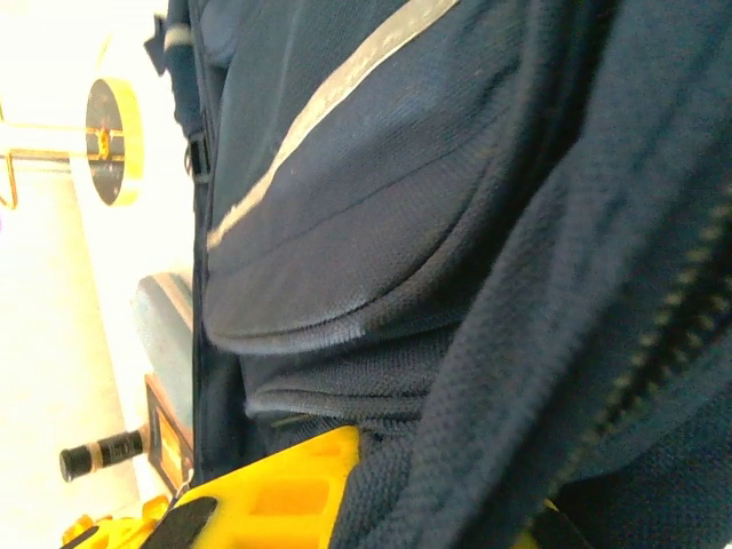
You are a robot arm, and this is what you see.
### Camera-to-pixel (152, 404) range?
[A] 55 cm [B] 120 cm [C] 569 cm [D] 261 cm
[A] 55 cm

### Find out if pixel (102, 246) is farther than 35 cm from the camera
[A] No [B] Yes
[B] Yes

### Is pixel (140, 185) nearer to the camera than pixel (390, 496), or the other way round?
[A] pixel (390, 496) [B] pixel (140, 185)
[A] pixel (390, 496)

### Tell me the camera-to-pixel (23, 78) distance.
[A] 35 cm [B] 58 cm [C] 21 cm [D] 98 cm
[B] 58 cm

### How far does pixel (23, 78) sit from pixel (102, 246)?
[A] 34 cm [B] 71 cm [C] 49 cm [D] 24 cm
[D] 24 cm

